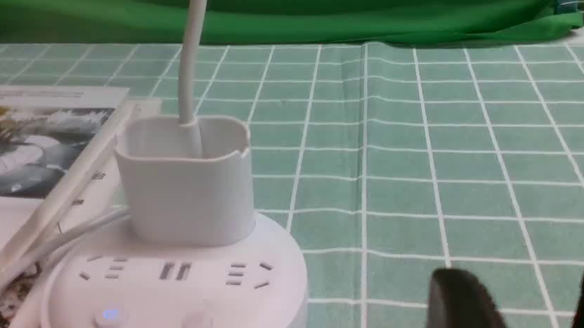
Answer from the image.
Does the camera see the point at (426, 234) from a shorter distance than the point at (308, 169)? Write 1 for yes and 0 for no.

1

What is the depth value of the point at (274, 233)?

35.2 cm

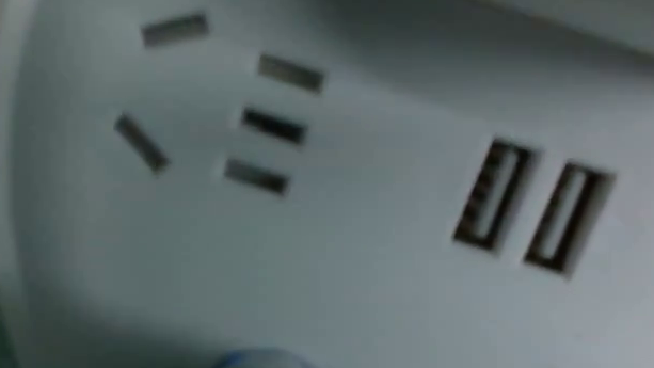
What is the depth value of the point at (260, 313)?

11.9 cm

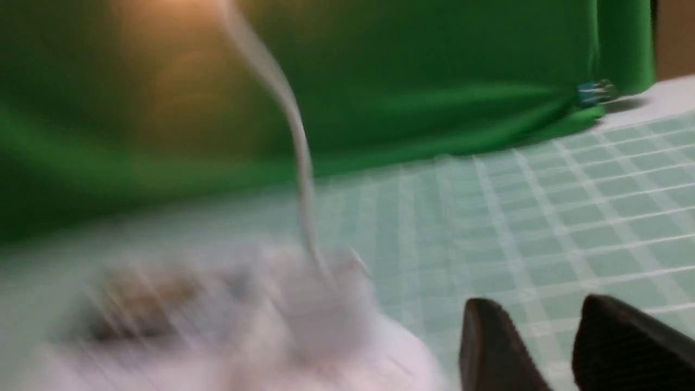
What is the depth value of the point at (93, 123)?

65.1 cm

